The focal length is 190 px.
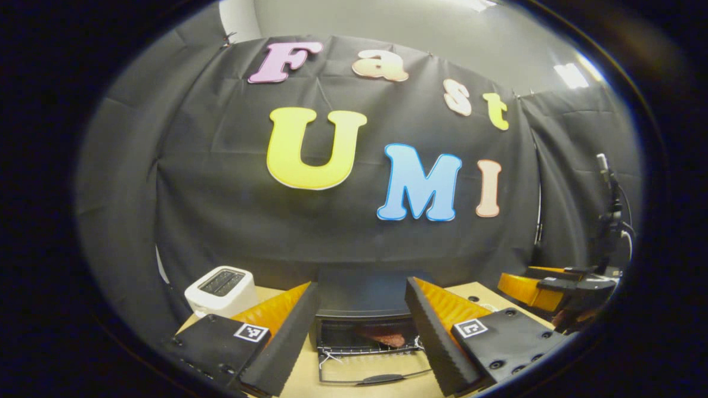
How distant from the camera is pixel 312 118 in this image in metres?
0.61

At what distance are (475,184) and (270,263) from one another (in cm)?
94.0

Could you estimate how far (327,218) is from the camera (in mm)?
640

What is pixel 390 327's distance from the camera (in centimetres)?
40.5

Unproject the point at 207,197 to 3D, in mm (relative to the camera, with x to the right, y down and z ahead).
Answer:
(-536, -7, 547)

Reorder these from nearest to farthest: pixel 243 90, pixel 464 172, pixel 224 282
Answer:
pixel 224 282
pixel 243 90
pixel 464 172

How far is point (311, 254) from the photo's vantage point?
63.2 centimetres

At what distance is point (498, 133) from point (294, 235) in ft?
3.72

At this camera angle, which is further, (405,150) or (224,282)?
(405,150)

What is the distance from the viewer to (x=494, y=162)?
0.76 meters

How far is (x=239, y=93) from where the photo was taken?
0.55 meters

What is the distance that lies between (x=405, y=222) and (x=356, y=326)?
45.3cm

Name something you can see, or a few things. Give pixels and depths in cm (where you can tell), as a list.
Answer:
- wire rack [368,348]
- toaster [220,287]: 36.0 cm
- electric oven [362,304]: 35.9 cm
- door handle [379,378]

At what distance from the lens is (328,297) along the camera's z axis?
37.8 centimetres

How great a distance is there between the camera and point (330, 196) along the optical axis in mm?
640

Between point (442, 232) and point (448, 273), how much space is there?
24.1 cm

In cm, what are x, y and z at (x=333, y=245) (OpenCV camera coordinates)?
(-7.3, 18.3, 64.6)

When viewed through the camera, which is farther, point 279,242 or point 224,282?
point 279,242
